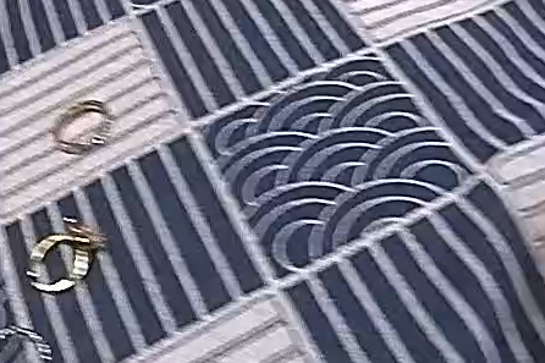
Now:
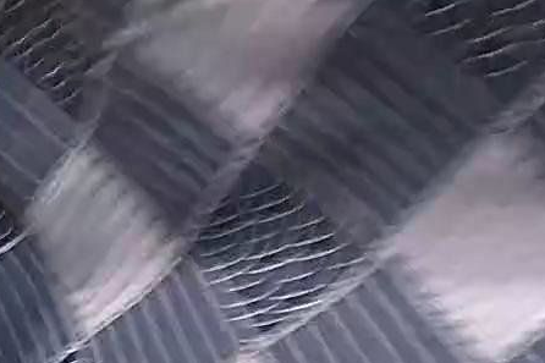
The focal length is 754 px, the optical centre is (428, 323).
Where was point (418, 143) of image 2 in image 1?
out of view
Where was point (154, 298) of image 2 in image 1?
out of view
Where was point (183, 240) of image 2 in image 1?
out of view
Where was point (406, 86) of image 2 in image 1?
out of view
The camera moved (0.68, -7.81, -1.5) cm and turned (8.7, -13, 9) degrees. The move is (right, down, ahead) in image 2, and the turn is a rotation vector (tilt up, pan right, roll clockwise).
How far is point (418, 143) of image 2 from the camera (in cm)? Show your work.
Match in image 1: out of view, so can't triangulate
Depth by eye ≈ 29.4 cm
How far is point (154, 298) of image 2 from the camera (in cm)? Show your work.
Match in image 1: out of view, so can't triangulate
Depth by eye ≈ 35.8 cm
